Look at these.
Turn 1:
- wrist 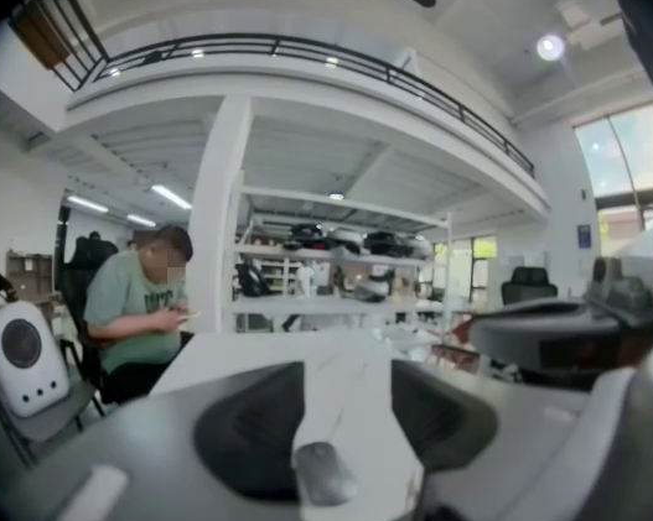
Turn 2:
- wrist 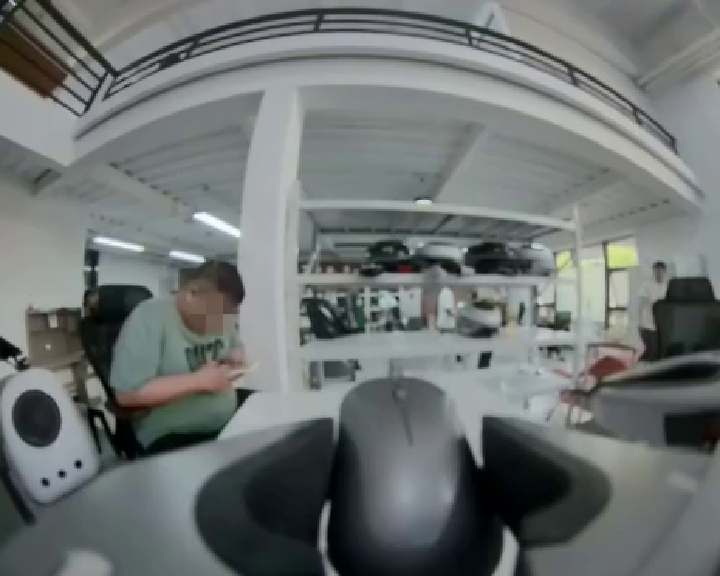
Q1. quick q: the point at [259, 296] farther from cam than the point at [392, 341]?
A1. No

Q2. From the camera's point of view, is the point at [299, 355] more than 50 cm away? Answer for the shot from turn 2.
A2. Yes

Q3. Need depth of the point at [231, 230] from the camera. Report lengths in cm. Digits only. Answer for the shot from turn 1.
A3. 121

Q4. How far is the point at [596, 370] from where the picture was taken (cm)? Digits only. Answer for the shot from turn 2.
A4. 113

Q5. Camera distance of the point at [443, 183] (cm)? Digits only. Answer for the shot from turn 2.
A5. 250

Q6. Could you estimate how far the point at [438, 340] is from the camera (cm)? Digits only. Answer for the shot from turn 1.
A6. 156

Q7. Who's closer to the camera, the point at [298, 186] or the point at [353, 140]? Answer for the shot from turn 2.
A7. point at [298, 186]

